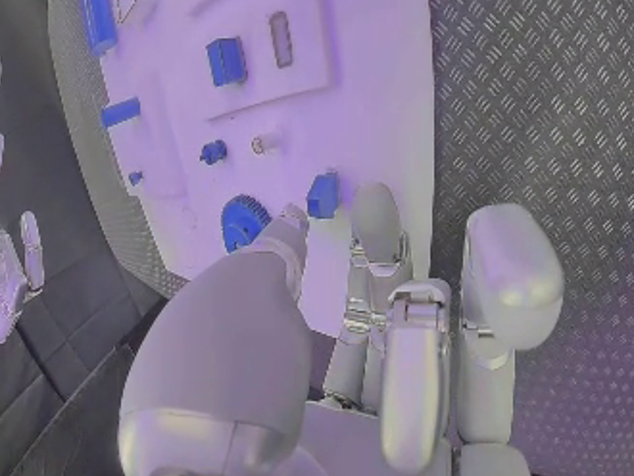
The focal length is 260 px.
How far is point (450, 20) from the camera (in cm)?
9.0
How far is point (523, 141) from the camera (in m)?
0.095
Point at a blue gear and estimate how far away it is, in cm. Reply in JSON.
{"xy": [243, 217], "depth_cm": 19.0}
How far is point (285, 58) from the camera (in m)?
0.125
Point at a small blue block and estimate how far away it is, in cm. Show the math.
Location: (227, 62)
Edges: (222, 38), (231, 83)
Apparent size = sqrt((231 - 222)^2 + (83 - 38)^2) = 46 px
True size ≈ 2.3 cm
Depth = focal length * true size / apparent size = 260 * 2.3 / 46 = 13.0 cm
